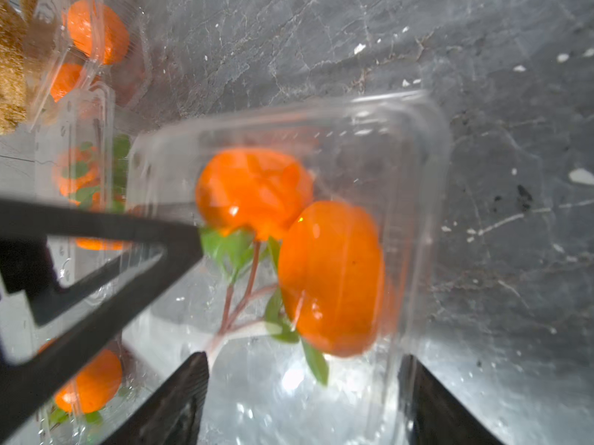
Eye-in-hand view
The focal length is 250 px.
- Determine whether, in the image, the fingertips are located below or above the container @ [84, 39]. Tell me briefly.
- In the image, the fingertips are below the container @ [84, 39].
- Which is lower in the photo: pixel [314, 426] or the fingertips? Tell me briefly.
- Pixel [314, 426] is lower in the photo.
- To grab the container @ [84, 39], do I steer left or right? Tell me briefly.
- The answer is left.
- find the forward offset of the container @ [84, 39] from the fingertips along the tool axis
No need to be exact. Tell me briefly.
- Estimated 10 in.
